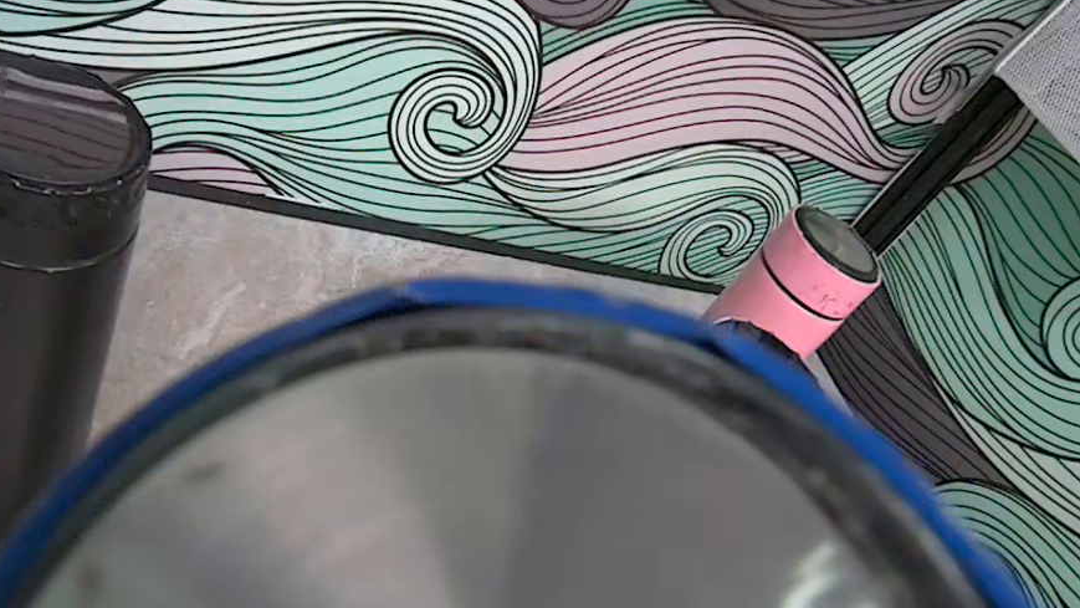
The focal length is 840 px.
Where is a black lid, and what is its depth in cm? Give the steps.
Pixel: (36, 141)
Edge pixels: (17, 264), (49, 62)
Apparent span = √((49 − 17)² + (264 − 62)²) = 205 px
Physical span ≈ 6.5 cm
Depth = focal length × physical span ÷ apparent span = 840 × 6.5 ÷ 205 = 26.6 cm
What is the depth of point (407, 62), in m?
0.623
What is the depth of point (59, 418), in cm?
32.2
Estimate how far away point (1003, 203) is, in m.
0.780
